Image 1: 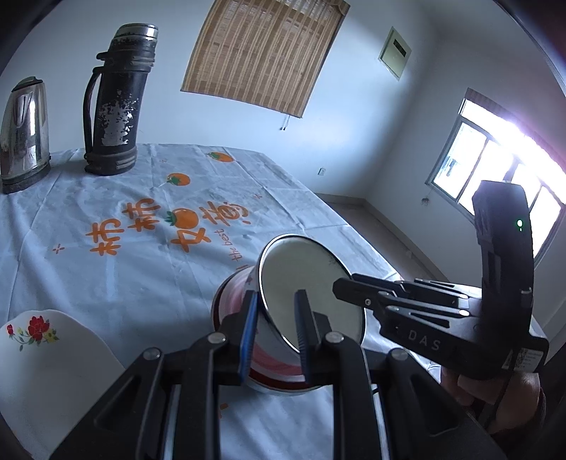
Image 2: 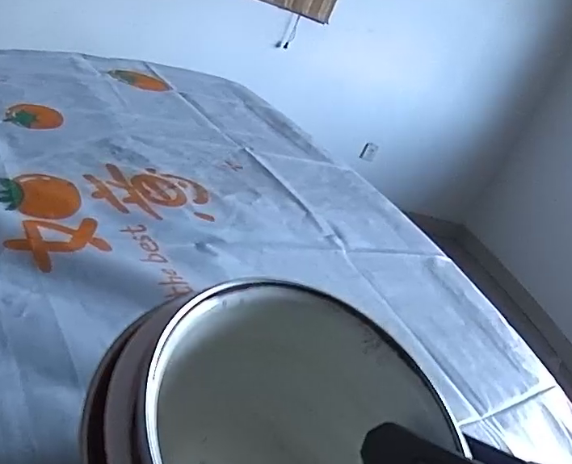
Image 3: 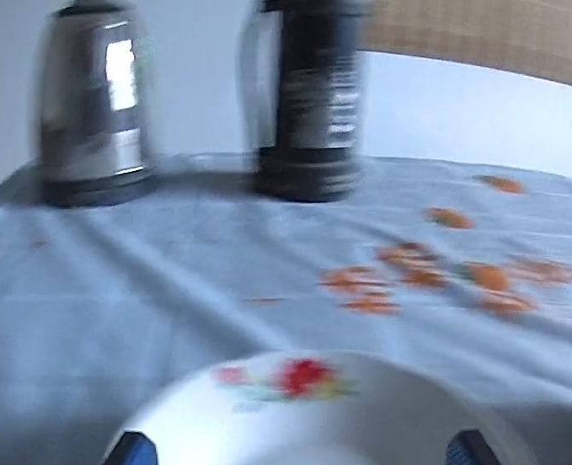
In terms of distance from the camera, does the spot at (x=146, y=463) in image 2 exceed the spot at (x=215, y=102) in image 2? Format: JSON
{"value": false}
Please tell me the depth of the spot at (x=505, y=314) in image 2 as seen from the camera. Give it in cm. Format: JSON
{"value_cm": 281.2}
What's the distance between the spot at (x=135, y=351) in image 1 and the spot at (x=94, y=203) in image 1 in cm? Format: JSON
{"value_cm": 26.9}
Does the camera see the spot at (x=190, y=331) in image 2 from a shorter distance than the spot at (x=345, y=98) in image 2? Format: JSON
{"value": true}
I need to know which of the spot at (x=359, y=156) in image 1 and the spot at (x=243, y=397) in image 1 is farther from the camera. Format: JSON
{"value": "spot at (x=359, y=156) in image 1"}
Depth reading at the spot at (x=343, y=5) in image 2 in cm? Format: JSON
{"value_cm": 201.3}
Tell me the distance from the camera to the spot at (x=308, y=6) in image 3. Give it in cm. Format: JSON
{"value_cm": 52.5}
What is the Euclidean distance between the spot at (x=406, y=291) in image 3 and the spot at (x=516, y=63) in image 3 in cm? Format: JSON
{"value_cm": 178.3}
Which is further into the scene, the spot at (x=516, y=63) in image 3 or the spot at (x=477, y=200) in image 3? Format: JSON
{"value": "spot at (x=516, y=63) in image 3"}
